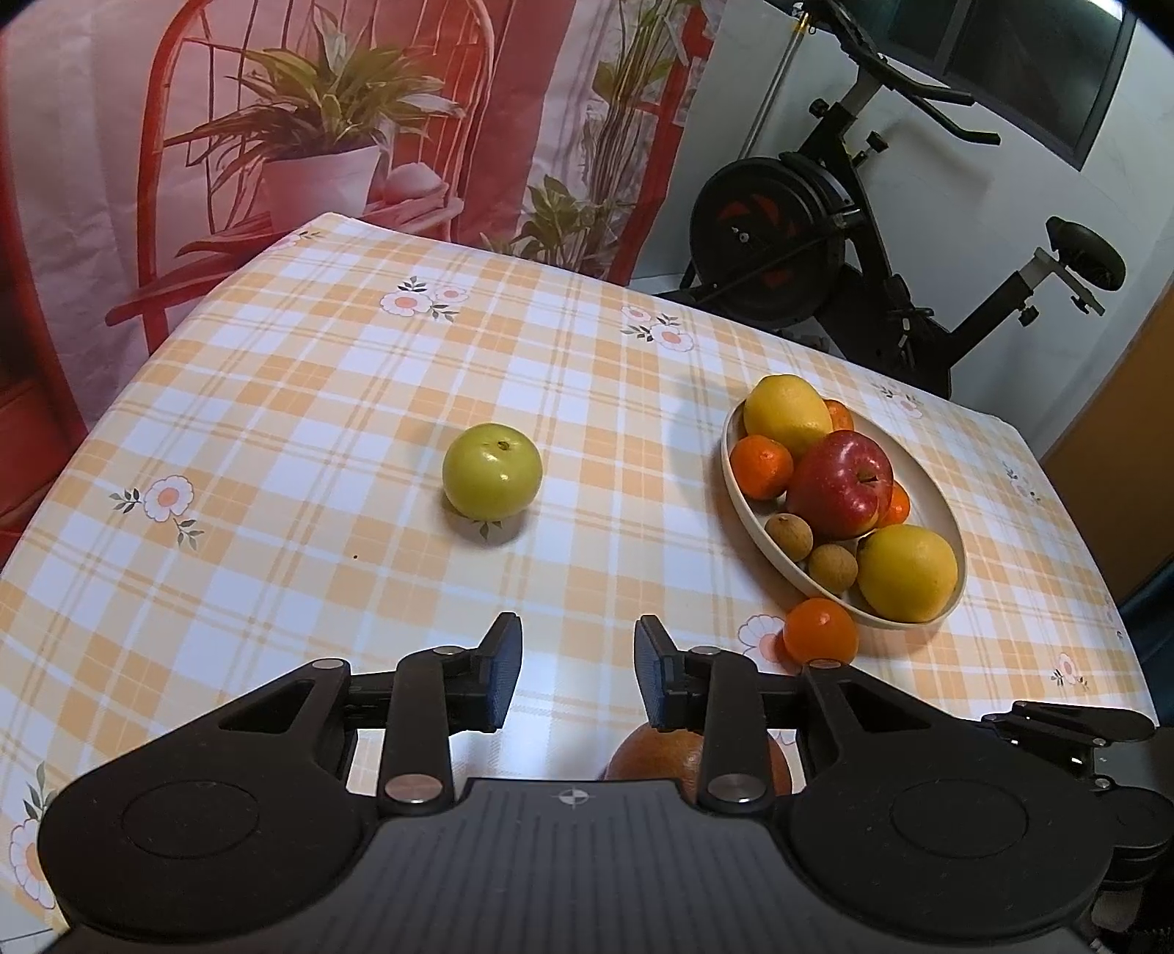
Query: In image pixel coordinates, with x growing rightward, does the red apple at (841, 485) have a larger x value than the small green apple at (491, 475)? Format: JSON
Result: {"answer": "yes"}
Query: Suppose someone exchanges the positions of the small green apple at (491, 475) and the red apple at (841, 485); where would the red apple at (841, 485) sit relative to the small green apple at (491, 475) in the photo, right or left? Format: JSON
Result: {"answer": "left"}
